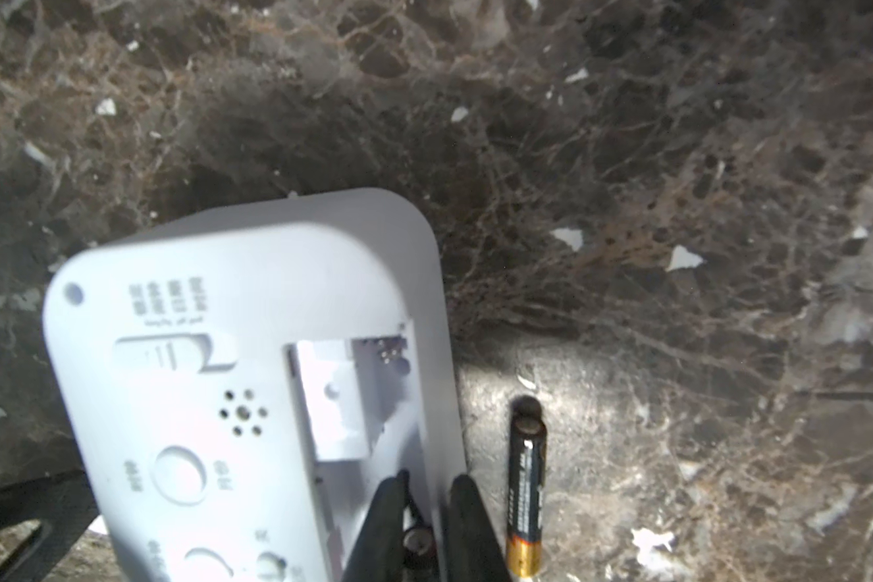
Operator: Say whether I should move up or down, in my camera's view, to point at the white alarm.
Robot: Up from the camera's view.
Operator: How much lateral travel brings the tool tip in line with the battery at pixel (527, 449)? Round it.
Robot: Just about 1 inch to the right.
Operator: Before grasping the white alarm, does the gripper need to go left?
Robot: yes
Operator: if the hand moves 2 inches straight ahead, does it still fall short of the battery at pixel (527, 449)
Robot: no
